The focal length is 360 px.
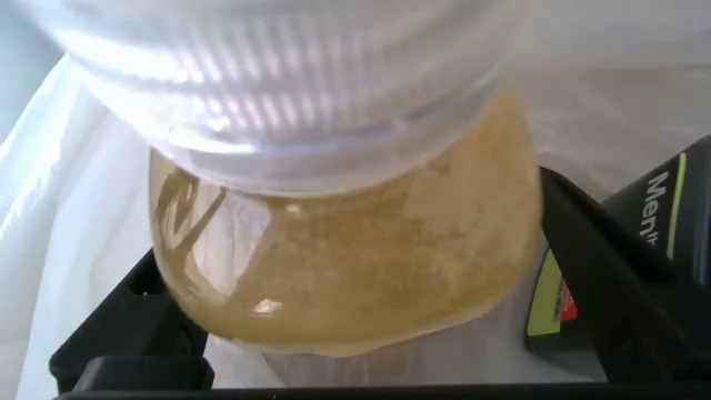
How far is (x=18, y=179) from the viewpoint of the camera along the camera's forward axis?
0.542ft

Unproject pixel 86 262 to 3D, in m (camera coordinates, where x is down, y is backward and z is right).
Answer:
(0.031, -0.172, -0.128)

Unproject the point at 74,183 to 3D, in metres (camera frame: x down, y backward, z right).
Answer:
(-0.007, -0.177, -0.138)

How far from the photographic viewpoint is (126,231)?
17.4 centimetres

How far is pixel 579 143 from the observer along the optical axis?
17.6 centimetres

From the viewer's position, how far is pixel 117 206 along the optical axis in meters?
0.177

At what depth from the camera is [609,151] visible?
173mm

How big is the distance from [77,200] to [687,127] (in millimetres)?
298

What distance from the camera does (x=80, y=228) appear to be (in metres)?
0.174

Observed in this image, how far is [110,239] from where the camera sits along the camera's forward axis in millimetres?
174

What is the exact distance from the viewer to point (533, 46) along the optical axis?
197mm

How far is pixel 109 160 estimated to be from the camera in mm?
177

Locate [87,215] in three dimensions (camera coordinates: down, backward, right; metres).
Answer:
(0.008, -0.175, -0.130)
